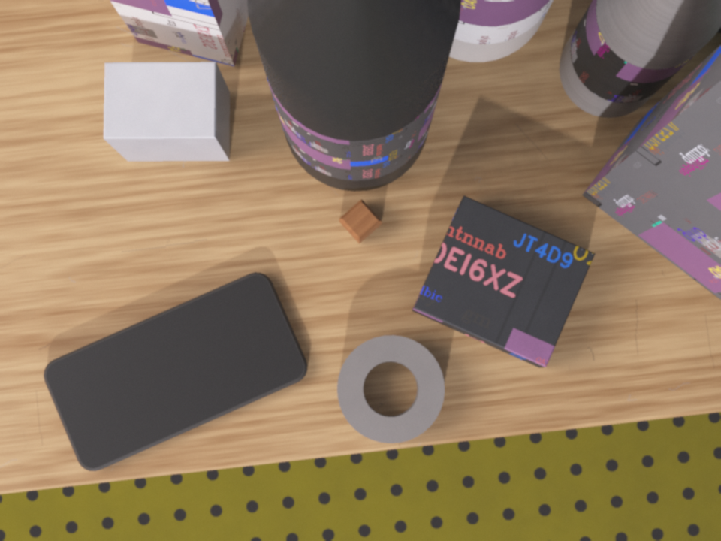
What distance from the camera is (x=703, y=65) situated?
1.862ft

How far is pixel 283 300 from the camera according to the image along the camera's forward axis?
0.717m

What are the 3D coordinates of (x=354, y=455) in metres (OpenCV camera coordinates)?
(-0.007, 0.237, 1.546)

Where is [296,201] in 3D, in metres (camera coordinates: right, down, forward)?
(-0.038, -0.041, 0.723)

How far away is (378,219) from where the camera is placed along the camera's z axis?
70.4 centimetres

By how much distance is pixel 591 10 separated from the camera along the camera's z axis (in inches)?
24.78

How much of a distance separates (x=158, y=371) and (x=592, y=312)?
25.8 cm

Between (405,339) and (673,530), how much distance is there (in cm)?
96.5

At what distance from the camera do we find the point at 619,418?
0.711 meters

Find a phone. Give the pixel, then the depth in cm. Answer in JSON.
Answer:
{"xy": [175, 371], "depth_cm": 70.6}

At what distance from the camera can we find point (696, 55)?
73.0 cm

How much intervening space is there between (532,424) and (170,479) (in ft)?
3.012

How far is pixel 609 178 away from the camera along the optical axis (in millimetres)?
652

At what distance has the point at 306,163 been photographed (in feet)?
2.259

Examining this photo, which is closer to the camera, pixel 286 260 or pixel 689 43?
pixel 689 43

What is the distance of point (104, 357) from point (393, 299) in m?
0.173
